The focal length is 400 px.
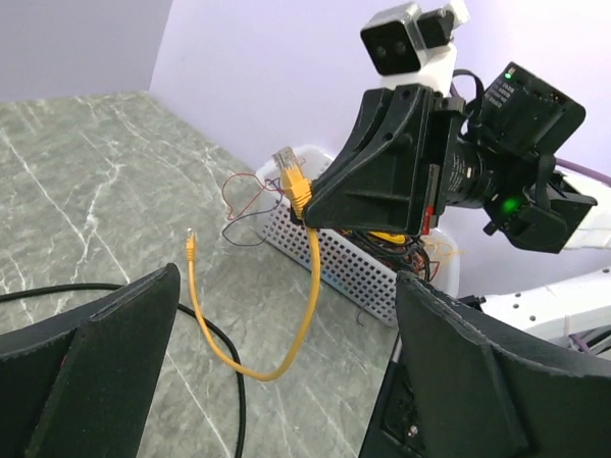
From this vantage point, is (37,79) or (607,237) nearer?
(607,237)

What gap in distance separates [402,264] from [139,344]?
527 millimetres

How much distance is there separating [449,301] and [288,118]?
2.382 feet

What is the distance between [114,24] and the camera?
704mm

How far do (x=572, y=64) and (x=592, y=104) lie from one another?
0.07 meters

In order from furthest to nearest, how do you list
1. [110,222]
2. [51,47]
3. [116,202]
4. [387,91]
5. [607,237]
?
1. [51,47]
2. [116,202]
3. [110,222]
4. [607,237]
5. [387,91]

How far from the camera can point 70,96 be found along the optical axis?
2.333 feet

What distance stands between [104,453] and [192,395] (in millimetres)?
330

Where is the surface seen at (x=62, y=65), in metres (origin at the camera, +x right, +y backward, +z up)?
(-0.410, -0.664, 0.275)

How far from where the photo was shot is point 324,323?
1.871 ft

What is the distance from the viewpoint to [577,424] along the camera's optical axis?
0.05m

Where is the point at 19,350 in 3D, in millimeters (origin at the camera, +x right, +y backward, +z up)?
(-52, -72, -22)

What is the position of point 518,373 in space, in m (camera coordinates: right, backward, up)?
(0.035, -0.065, -0.024)

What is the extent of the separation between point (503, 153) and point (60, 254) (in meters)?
0.47

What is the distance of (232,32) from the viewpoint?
770mm

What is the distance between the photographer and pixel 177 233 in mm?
571

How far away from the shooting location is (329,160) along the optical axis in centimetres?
78.7

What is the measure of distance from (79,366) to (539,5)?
0.71 meters

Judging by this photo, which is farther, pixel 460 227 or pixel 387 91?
pixel 460 227

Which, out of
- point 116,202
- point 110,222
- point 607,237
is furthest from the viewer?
point 116,202

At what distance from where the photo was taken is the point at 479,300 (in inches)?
18.98

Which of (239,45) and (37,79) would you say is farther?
(239,45)

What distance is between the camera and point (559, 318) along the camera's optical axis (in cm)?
43.9
